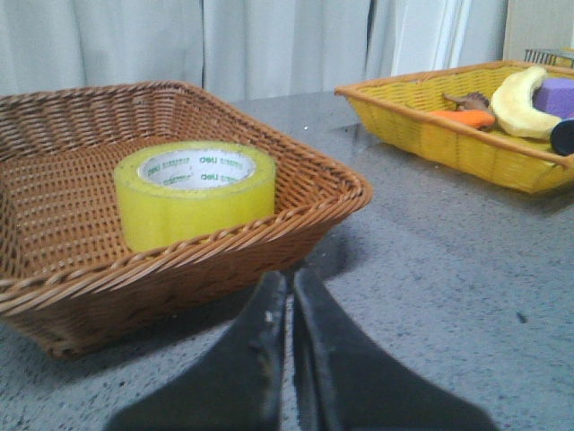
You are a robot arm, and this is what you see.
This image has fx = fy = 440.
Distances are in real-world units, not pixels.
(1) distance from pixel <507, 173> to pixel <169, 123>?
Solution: 35.7 cm.
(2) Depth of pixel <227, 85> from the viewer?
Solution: 69.8 cm.
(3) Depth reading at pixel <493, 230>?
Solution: 38.0 cm.
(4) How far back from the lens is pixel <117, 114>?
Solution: 48.0 cm.
